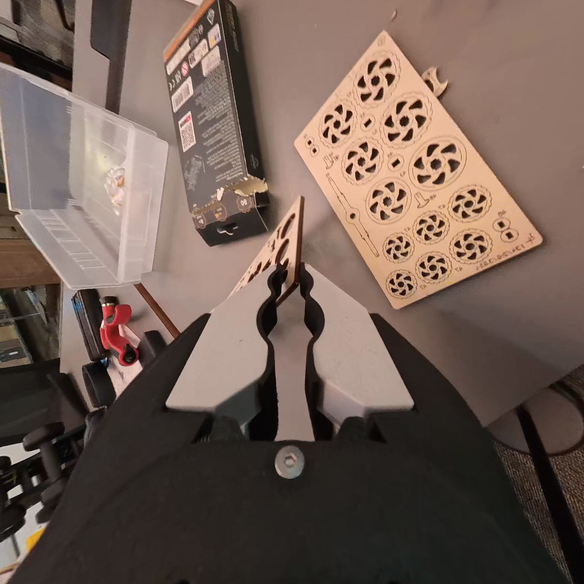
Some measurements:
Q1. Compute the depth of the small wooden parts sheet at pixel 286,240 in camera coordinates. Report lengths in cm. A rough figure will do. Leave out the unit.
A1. 16

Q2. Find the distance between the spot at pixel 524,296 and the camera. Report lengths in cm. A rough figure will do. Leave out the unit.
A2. 15

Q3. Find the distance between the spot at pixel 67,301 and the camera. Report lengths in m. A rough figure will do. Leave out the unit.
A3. 0.63

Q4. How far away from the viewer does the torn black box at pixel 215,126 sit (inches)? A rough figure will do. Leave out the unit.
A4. 9

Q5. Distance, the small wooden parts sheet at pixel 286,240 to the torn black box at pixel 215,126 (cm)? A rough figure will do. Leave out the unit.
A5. 16

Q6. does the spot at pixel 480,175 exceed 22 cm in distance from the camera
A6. Nope

